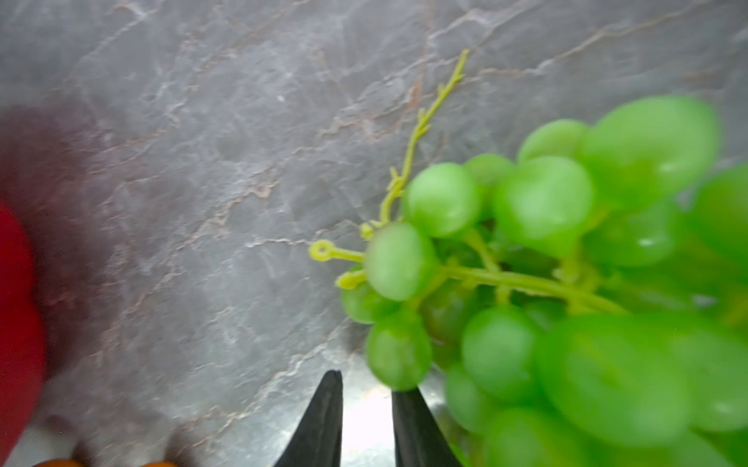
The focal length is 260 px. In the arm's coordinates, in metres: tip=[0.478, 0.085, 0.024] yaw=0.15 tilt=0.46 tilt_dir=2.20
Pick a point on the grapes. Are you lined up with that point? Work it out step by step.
Grapes: at (542, 193)
Going straight down, the gripper lands at: (369, 363)
Offset right in the image ≈ 0.044 m
Offset up in the image ≈ 0.060 m
Image right, in the arm's axes = (cos(yaw), sin(yaw)) = (cos(0.15), sin(0.15)) = (0.989, 0.149)
Image up, in the arm's axes = (-sin(yaw), cos(yaw)) = (-0.149, 0.989)
Move = offset right * image right + offset up * image up = 0.044 * (0.989, 0.149) + 0.060 * (-0.149, 0.989) = (0.035, 0.066) m
Goal = tip + move = (0.478, 0.085) + (0.035, 0.066) = (0.513, 0.151) m
Distance to move = sqrt(0.035^2 + 0.066^2) = 0.075 m
Lined up (within 0.02 m)? 0.075 >= 0.02, so no
